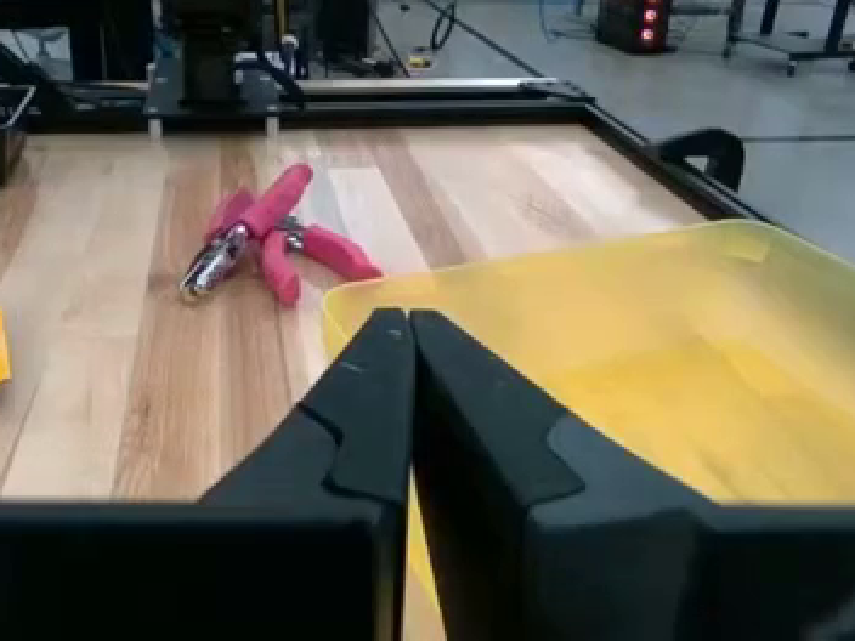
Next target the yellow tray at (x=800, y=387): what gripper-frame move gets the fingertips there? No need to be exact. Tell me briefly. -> You'd move 22 cm right, 17 cm down and 24 cm forward.
